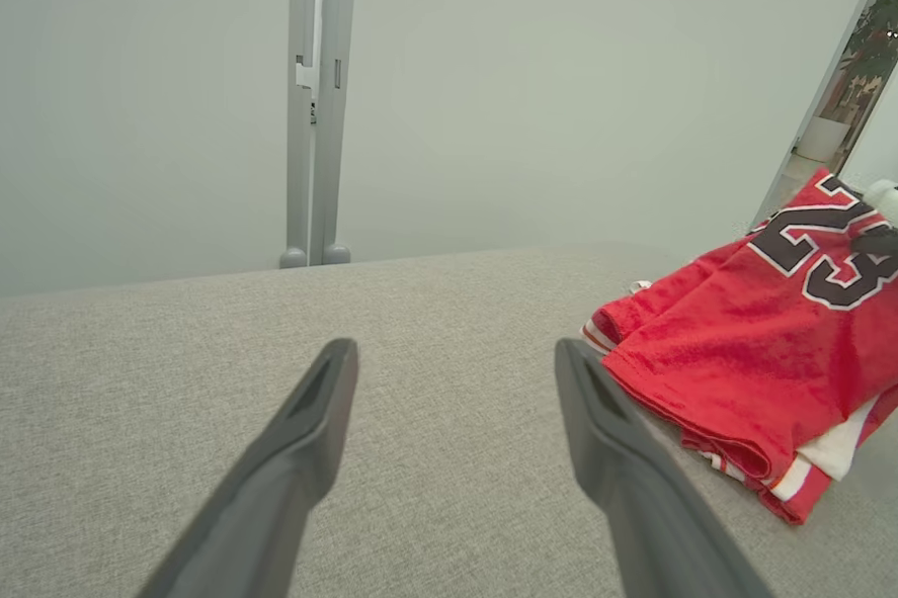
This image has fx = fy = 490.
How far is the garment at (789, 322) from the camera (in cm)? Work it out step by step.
Actual size ~ 19.2 cm
Opposite edges: (680, 436), (887, 222)
Apparent size = sqrt((887 - 680)**2 + (436 - 222)**2) = 298 px
Depth = focal length * actual size / apparent size = 490 * 19.2 / 298 = 31.6 cm
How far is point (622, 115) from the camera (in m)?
0.885
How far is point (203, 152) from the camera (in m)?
0.609
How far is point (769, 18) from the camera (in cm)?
88.0
